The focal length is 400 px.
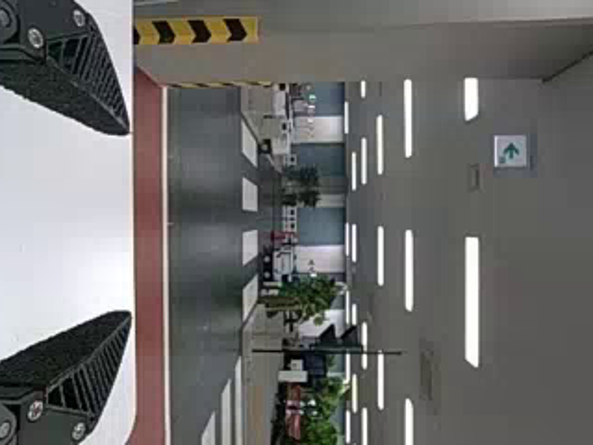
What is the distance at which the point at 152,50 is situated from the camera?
222.7 centimetres

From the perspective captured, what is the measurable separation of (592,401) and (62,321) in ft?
9.612

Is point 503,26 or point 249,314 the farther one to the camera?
point 249,314

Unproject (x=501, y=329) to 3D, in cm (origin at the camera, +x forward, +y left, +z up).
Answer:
(345.3, -173.3, -90.3)

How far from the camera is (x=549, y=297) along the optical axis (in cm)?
276.3

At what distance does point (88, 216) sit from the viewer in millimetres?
448

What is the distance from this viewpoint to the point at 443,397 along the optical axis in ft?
15.894

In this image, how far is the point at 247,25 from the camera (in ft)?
6.701

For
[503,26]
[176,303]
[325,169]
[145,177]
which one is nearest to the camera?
[503,26]

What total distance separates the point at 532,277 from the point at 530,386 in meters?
0.811

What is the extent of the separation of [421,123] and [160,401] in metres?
4.759

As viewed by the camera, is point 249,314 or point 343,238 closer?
point 249,314

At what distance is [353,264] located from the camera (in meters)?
8.771

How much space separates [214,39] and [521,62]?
185.4 cm

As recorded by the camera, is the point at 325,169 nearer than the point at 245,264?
No

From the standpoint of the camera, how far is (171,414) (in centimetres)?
308.6

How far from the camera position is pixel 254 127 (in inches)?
302.95

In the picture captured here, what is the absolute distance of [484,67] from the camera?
257.2 centimetres

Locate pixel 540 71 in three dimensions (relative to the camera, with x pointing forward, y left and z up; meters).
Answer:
(2.611, -1.564, 0.973)

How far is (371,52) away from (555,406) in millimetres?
2588

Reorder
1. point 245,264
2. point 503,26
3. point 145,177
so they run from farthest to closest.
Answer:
point 245,264 → point 145,177 → point 503,26

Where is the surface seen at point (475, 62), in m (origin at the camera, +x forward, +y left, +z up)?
(2.483, -1.094, 0.985)

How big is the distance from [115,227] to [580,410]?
298.7 centimetres
